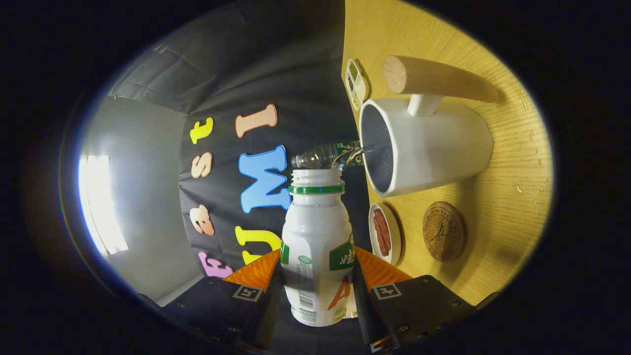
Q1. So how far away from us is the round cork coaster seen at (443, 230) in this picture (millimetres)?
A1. 143

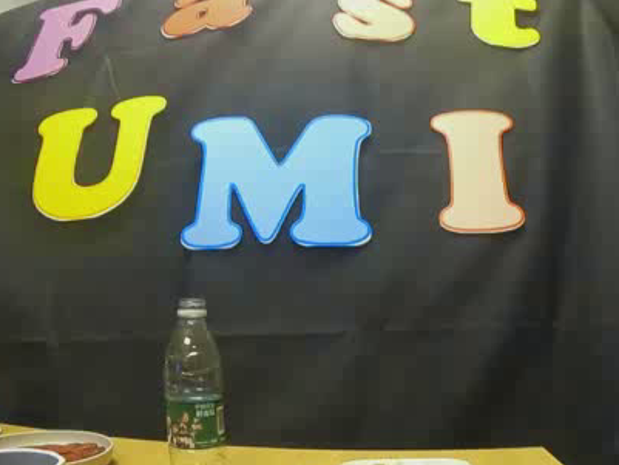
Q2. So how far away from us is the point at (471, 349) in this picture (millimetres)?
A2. 798

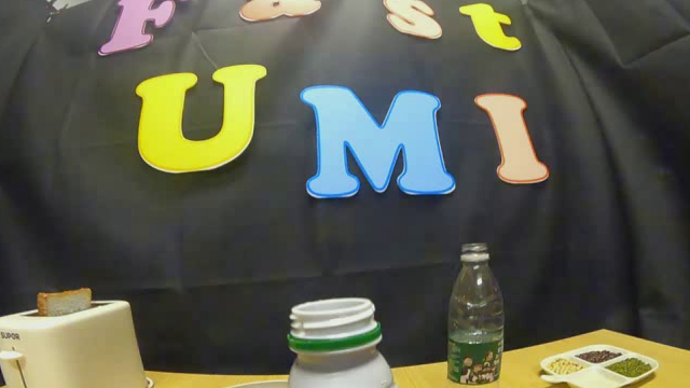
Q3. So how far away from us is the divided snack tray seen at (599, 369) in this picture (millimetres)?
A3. 323

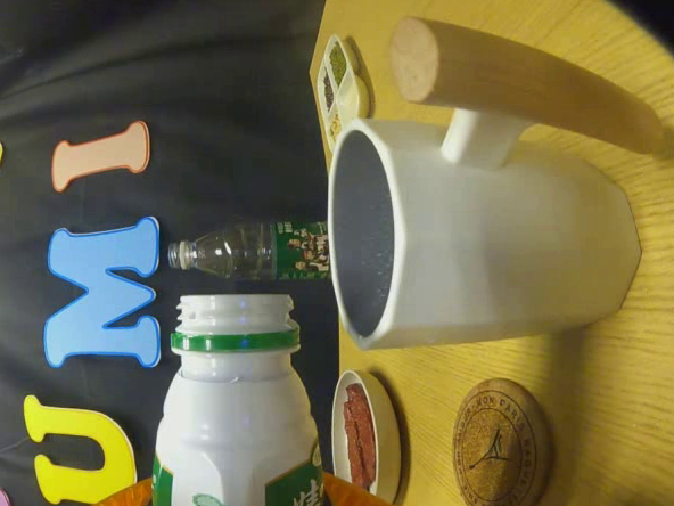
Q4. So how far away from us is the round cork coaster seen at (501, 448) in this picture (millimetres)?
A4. 155

